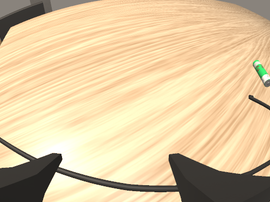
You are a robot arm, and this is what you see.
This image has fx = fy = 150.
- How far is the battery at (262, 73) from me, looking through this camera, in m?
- 0.150 metres.
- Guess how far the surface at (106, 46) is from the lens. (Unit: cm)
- 19.2 centimetres.
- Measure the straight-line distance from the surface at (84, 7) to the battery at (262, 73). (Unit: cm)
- 51.3 centimetres.
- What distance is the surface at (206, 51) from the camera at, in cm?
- 19.5 centimetres.
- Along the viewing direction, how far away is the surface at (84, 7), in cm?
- 39.7 centimetres.
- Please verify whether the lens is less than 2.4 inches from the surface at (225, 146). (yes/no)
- No.
